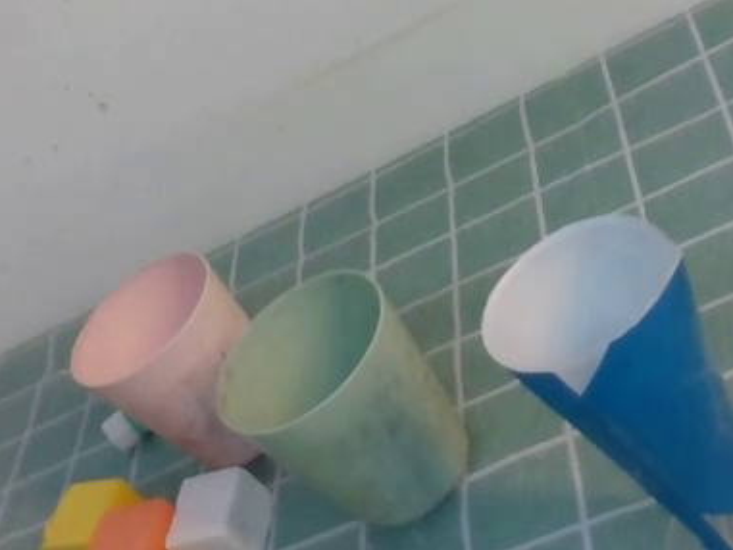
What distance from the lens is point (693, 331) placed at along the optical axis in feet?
1.07

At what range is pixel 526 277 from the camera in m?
0.34

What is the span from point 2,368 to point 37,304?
4.7 cm

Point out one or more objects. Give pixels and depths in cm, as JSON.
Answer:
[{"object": "dark blue cup", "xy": [639, 362], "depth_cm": 31.0}, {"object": "white block", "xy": [220, 518], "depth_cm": 50.3}]

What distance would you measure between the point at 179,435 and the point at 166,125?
0.686 ft

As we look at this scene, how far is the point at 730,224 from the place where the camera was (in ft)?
1.63

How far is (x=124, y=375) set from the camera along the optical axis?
20.42 inches

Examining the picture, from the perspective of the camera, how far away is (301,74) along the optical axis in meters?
0.66

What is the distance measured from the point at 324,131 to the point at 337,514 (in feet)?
0.84

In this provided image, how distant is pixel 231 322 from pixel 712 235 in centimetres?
22.0

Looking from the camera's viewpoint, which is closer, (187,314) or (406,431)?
(406,431)

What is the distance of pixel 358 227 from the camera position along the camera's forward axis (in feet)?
2.14

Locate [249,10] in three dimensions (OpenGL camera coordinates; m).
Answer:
(-0.063, 0.143, -0.630)

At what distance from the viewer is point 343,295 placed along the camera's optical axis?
0.48m

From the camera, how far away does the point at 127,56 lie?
2.127ft

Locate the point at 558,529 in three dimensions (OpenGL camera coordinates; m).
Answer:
(0.072, -0.096, -0.435)

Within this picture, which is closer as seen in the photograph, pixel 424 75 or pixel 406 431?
pixel 406 431

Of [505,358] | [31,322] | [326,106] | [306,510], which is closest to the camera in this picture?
[505,358]
